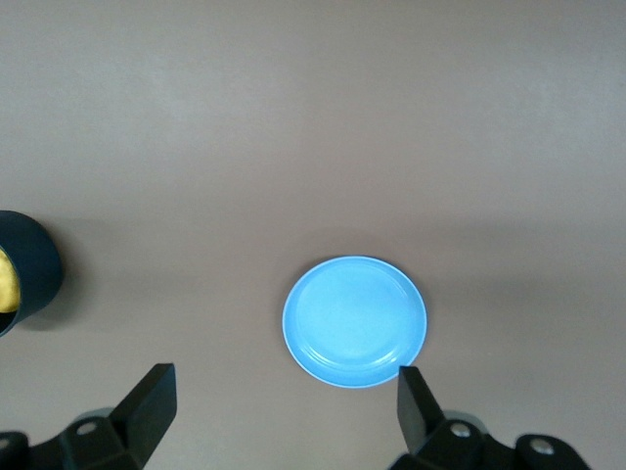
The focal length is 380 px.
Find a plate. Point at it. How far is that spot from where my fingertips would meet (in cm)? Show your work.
Where the fingertips would meet: at (290, 374), depth ≈ 16.4 cm
Plate: at (355, 312), depth ≈ 53.3 cm
Forward = object depth − fingertip depth = 53.3 − 16.4 = 36.9 cm
Right of the fingertips ≈ 6.7 cm
Down from the fingertips ≈ 4.7 cm
Distance = √(forward² + right² + down²) = √(36.9² + 6.7² + 4.7²) = 37.8 cm
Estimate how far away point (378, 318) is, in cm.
53.2
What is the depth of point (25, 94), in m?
0.501
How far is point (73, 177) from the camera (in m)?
0.522
